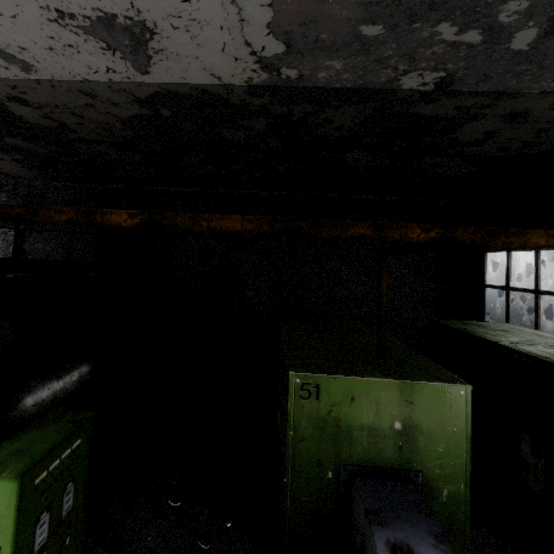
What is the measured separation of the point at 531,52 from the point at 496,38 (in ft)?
2.09

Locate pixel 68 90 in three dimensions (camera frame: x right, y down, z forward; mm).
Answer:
(-3485, -3116, 5851)

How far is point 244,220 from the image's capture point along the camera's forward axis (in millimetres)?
2630

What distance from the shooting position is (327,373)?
4.74m

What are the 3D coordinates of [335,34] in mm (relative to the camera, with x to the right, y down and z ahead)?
(660, -2818, 4260)

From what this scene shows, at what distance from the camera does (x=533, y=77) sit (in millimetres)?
5243

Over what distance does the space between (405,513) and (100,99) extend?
7.12m

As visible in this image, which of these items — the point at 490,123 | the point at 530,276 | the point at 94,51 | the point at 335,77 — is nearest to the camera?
the point at 94,51

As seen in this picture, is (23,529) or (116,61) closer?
(23,529)

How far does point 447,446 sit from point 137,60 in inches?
241

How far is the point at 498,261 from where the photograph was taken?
265 feet

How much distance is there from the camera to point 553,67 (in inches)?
196

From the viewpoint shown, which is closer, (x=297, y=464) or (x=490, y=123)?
(x=297, y=464)

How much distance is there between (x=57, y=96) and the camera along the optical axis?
6.10 metres

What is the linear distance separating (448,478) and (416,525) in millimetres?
1025

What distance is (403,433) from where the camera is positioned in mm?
4744

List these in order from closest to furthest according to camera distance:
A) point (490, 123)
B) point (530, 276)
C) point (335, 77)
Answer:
point (335, 77) → point (490, 123) → point (530, 276)

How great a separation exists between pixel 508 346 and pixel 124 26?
7802 millimetres

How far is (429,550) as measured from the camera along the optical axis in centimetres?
375

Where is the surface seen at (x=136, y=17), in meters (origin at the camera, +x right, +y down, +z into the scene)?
(-1.59, -2.92, 3.92)

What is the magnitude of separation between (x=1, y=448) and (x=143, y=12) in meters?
4.54

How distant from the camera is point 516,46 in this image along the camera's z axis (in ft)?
14.8
